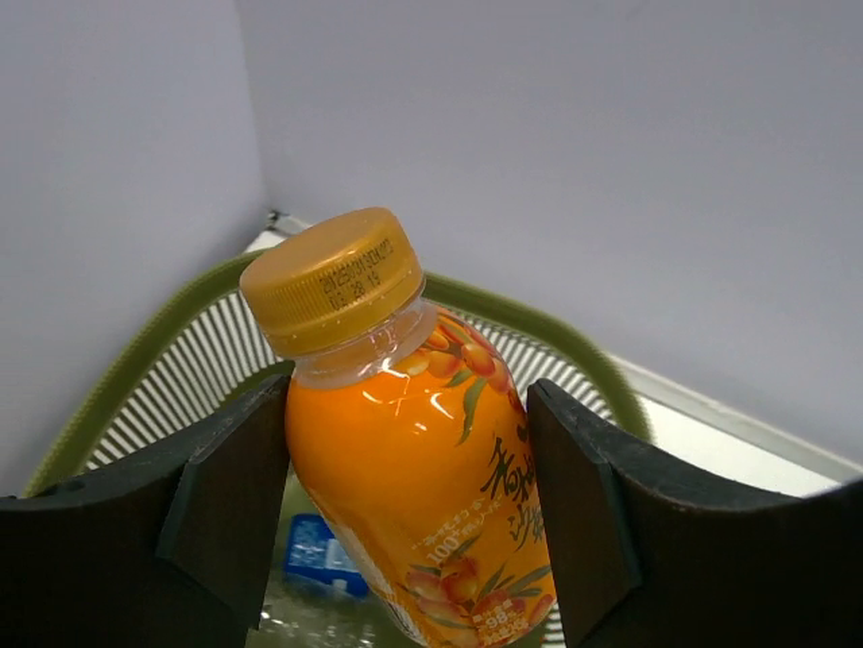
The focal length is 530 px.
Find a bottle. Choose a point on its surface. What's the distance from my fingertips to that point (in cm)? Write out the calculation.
Where the fingertips would meet: at (414, 389), depth ≈ 14.9 cm
Bottle: at (406, 421), depth ≈ 11.5 cm
Ahead = object depth - fingertip depth = 11.5 - 14.9 = -3.4 cm
Right of the fingertips ≈ 0.0 cm
Down from the fingertips ≈ 0.3 cm
Total distance = sqrt(ahead^2 + right^2 + down^2) = sqrt((-3.4)^2 + 0.0^2 + 0.3^2) = 3.4 cm
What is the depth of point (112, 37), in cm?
39.1
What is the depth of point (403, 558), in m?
0.125
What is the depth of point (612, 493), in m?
0.080
